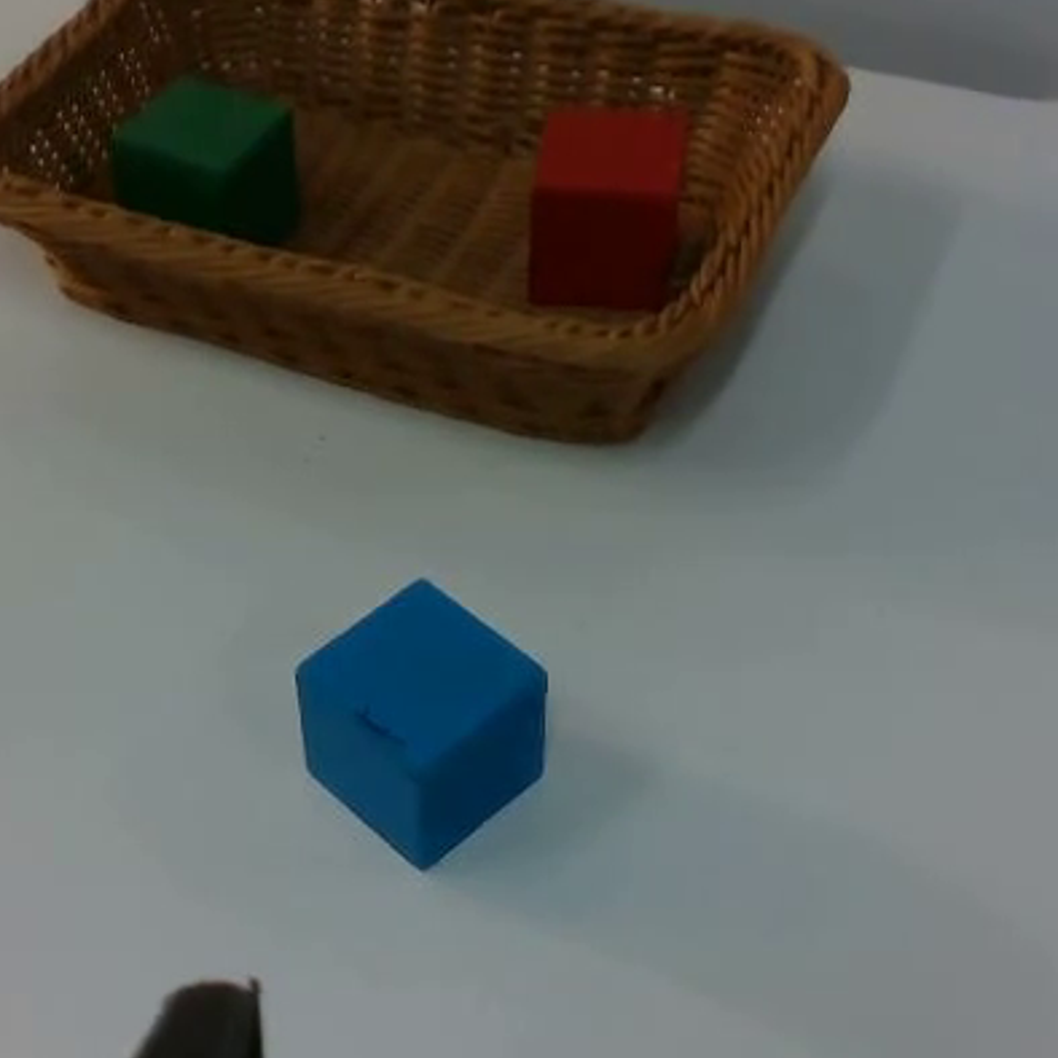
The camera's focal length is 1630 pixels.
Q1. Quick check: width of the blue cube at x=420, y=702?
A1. Just about 2.6 inches.

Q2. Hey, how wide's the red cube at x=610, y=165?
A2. I'd put it at 1.9 inches.

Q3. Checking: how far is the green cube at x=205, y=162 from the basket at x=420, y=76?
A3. Looks like 5.1 inches.

